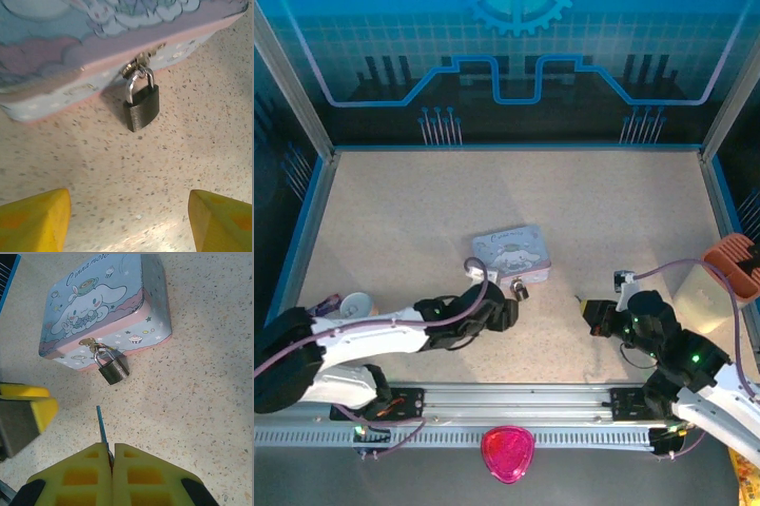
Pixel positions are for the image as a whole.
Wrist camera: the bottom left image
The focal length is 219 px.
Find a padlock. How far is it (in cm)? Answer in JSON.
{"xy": [112, 368], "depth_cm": 27.8}
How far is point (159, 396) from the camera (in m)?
0.252
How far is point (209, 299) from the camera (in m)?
0.249
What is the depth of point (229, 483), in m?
0.184
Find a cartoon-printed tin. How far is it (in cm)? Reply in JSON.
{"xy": [103, 311], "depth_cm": 24.6}
